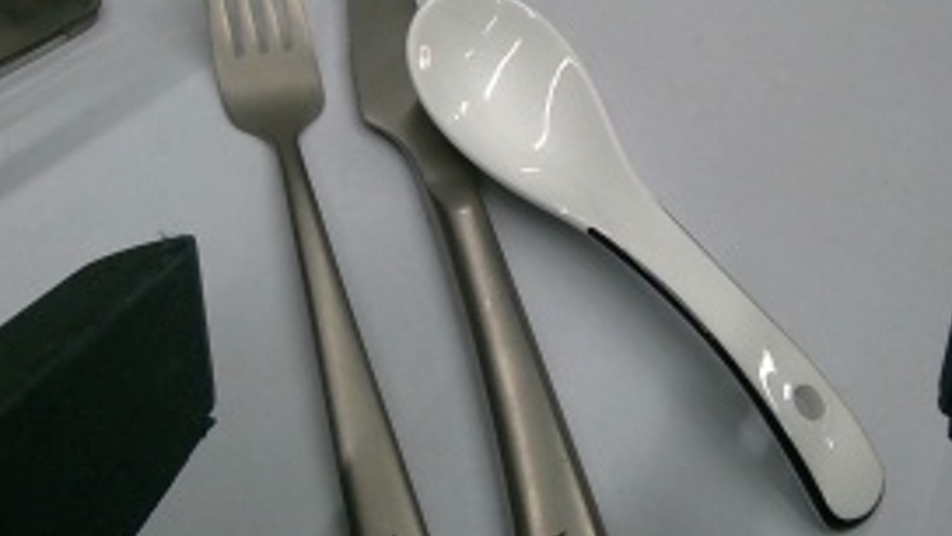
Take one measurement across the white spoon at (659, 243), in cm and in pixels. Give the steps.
Physical size ≈ 13.2 cm
Edges: (425, 5), (881, 470)
Apparent size = sqrt((881 - 425)^2 + (470 - 5)^2) = 651 px
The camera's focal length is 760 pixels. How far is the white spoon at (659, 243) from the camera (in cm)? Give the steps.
Distance = focal length * physical size / apparent size = 760 * 13.2 / 651 = 15.4 cm
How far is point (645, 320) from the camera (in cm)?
15.5
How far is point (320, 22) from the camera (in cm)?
20.1
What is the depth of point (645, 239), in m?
0.150
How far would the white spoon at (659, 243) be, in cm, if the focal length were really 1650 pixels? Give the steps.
Distance = focal length * physical size / apparent size = 1650 * 13.2 / 651 = 33.5 cm
